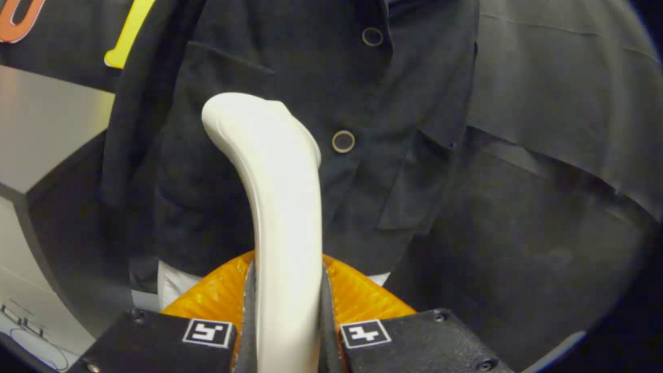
[request] Quick one: depth of the point at (x=271, y=215) in cm? Roughly is fine.
[reply] 12
[request] Is it the case that the point at (x=454, y=300) lies farther from the camera than the point at (x=250, y=308)? Write 1 for yes and 0 for no.
[reply] 1
[request] Camera distance of the point at (x=274, y=223) in cm? Roughly is fine.
[reply] 12
[request] I need the depth offset of the point at (x=491, y=144) relative to the point at (x=226, y=275), please. Answer in cm. Roughly is fine.
[reply] 41
[request] How far is the point at (x=271, y=215) located from the point at (x=250, y=308) in cm? Roughly is fine.
[reply] 5
[request] What depth does the camera see the point at (x=470, y=76) at in cm? Roughly is fine.
[reply] 30
